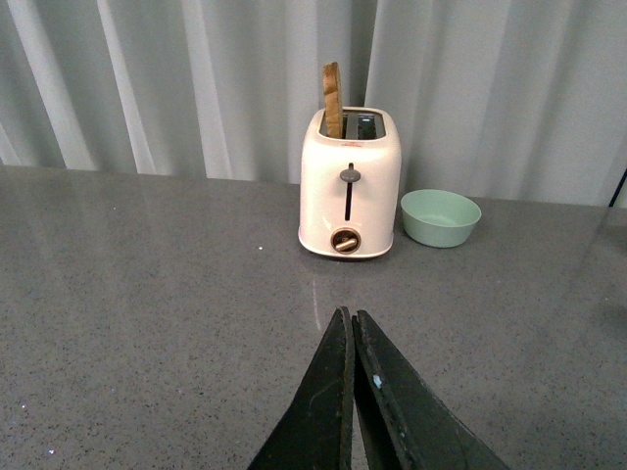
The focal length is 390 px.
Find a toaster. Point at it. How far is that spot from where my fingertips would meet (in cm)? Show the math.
Where the fingertips would meet: pixel (347, 323), depth ≈ 10.2 cm
Toaster: pixel (349, 173), depth ≈ 45.0 cm
Ahead = object depth - fingertip depth = 45.0 - 10.2 = 34.8 cm
Right of the fingertips ≈ 3.2 cm
Down from the fingertips ≈ -9.8 cm
Distance = √(ahead² + right² + down²) = √(34.8² + 3.2² + (-9.8)²) = 36.3 cm
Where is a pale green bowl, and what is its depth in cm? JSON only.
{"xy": [436, 214], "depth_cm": 65.9}
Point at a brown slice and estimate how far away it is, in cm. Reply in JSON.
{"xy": [331, 85], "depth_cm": 49.7}
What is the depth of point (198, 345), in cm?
41.5
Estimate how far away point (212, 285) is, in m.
0.502
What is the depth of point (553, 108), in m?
0.654
